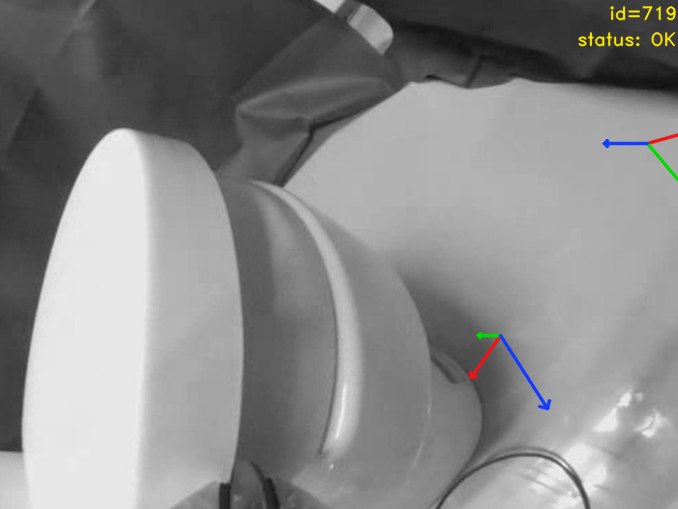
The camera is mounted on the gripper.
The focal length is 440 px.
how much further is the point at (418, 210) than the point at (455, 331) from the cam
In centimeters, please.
14.3 cm

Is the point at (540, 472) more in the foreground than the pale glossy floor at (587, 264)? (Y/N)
Y

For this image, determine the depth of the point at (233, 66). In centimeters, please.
79.8 cm

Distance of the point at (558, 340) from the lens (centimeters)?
44.6 cm

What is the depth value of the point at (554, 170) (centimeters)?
53.8 cm

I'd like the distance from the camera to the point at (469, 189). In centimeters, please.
63.4 cm

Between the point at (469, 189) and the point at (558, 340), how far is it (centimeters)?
28.9 cm

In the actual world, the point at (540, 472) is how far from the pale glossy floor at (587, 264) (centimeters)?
26.6 cm

